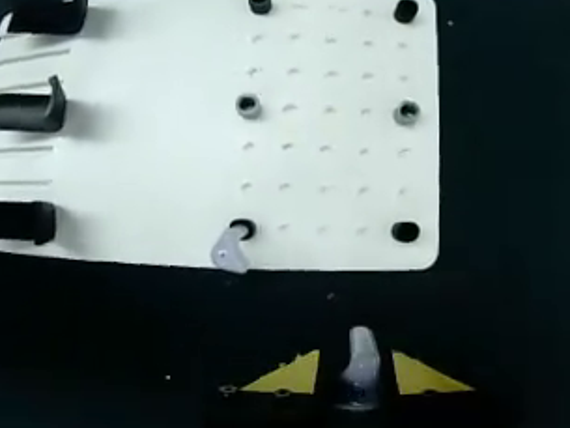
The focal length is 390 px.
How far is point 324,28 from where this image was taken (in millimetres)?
197

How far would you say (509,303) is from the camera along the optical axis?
19.8 centimetres

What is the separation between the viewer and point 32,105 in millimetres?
179

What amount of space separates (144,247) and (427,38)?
0.629 feet

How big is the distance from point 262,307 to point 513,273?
0.469 feet

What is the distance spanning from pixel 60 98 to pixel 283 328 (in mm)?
172

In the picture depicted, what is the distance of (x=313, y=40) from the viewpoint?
0.646ft

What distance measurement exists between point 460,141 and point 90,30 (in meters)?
0.231

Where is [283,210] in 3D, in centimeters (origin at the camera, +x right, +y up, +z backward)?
(-0.1, 0.2, -19.7)

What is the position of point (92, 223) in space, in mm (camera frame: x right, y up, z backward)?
(-109, -6, -203)

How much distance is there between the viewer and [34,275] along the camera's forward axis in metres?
0.213

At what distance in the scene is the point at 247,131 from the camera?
198 mm

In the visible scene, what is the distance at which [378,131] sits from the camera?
0.195 meters

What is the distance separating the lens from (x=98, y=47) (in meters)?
0.203

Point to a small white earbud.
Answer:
(359, 359)
